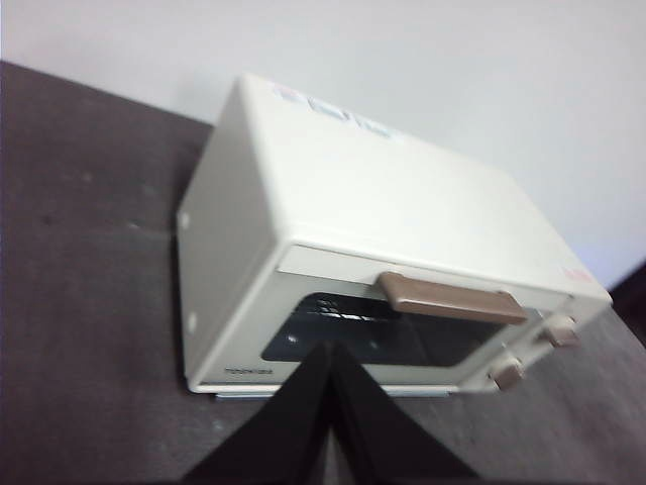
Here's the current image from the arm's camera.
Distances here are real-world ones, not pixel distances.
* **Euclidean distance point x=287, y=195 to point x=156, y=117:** 46.0 cm
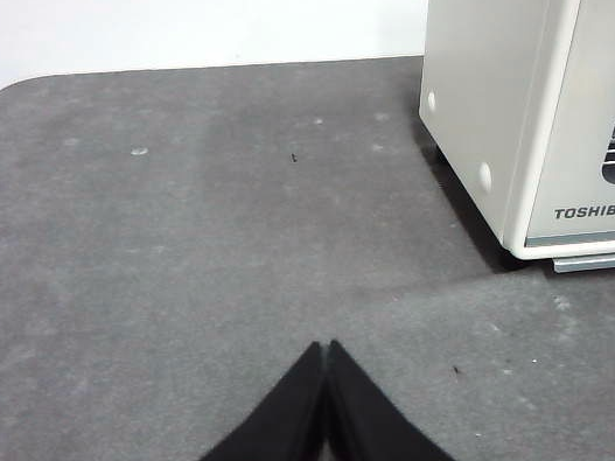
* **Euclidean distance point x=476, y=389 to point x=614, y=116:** 14.9 cm
